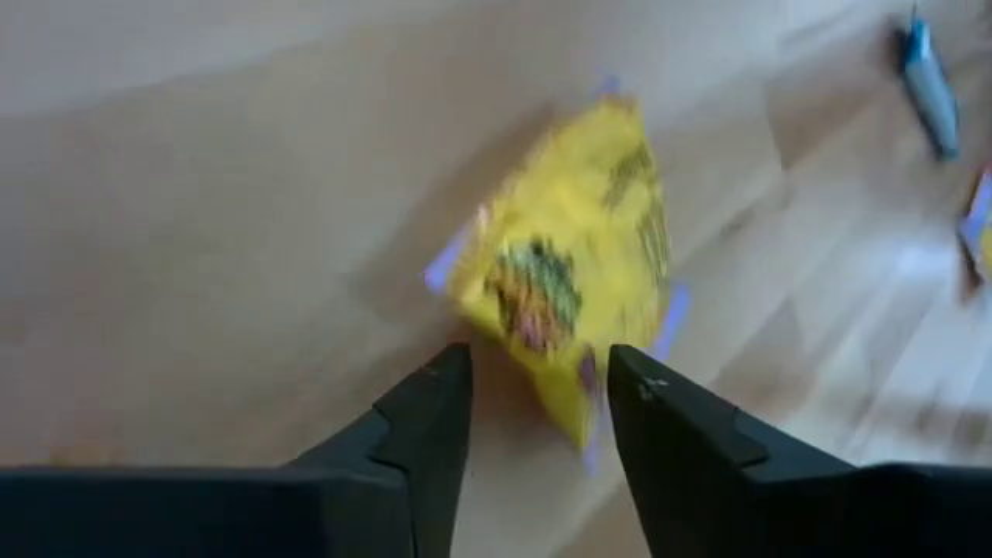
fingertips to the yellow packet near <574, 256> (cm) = 2.6
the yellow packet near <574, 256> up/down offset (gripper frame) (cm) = up 2.4
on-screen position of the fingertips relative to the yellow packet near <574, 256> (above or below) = below
